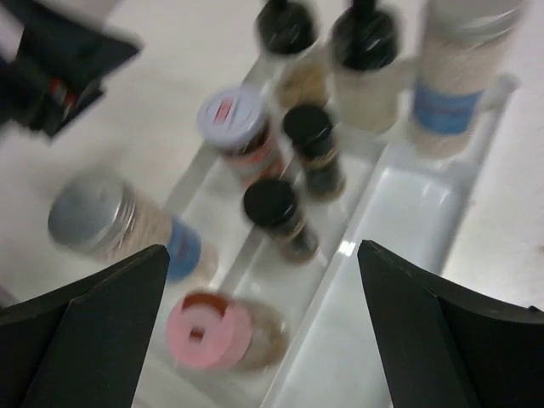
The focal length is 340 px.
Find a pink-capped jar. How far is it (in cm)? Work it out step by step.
Position in the image: (216, 331)
Edges: (226, 297), (226, 370)
Span in the image = 370 − 297 = 73 px
True span ≈ 4.6 cm
Distance = focal length × true span ÷ span in the image = 340 × 4.6 ÷ 73 = 21.4 cm
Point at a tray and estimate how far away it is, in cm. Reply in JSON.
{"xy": [405, 201], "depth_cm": 31.6}
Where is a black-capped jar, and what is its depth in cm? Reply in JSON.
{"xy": [270, 201], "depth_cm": 23.3}
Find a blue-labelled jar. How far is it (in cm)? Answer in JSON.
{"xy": [100, 218], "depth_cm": 21.2}
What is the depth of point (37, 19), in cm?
24.2
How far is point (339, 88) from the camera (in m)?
0.300
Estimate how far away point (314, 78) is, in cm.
35.0
